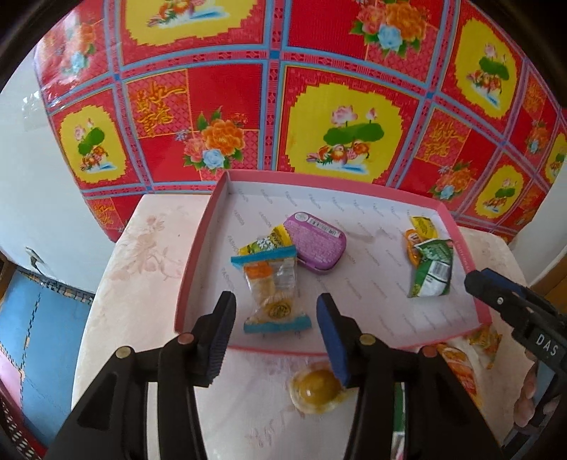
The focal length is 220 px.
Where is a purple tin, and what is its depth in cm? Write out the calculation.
Pixel: (314, 241)
Edge pixels: (285, 228), (340, 257)
Span in the image = sqrt((340 - 285)^2 + (257 - 228)^2) = 62 px
Real span: about 5.3 cm
Distance = focal length * real span / span in the image = 220 * 5.3 / 62 = 18.8 cm
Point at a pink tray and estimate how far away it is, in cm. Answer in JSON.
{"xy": [198, 258], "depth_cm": 16.0}
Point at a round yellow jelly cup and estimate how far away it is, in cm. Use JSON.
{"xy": [315, 389], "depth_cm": 11.2}
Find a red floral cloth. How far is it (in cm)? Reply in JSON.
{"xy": [283, 106], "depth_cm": 16.1}
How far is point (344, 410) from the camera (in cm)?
11.2
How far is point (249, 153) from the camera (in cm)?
20.0
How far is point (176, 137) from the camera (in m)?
0.180
